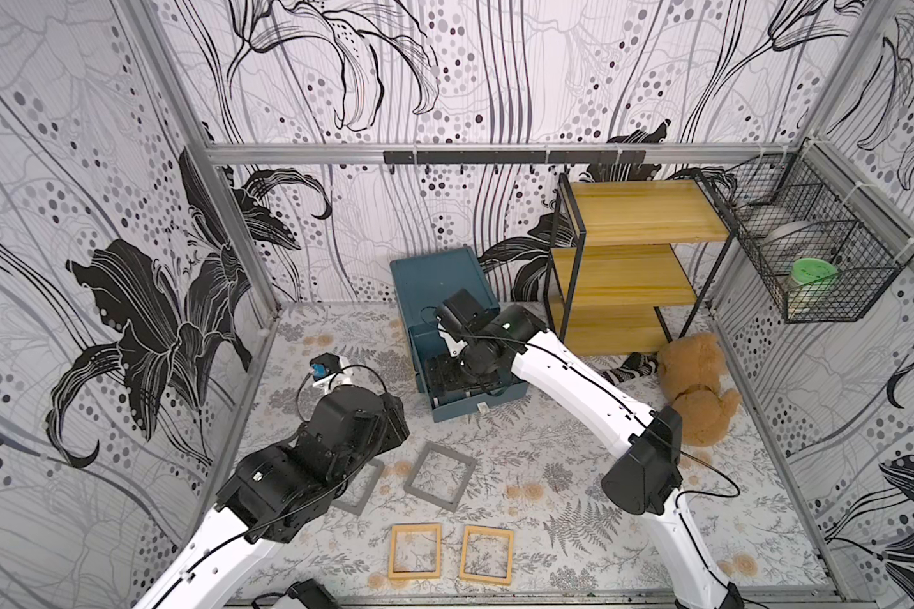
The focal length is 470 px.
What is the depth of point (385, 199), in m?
1.041
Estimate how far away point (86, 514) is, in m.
0.687
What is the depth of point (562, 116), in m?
0.908
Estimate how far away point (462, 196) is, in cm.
103.9
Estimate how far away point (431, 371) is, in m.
0.775
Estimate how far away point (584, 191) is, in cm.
100.2
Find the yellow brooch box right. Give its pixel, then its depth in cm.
(487, 553), 84.0 cm
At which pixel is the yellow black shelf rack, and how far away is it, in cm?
(631, 264), 108.2 cm
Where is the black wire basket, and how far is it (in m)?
(816, 237), 0.802 m
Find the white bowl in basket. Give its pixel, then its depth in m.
(779, 232), 0.834 m
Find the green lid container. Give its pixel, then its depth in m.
(806, 269), 0.809 m
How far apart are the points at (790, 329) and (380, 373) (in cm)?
91.1
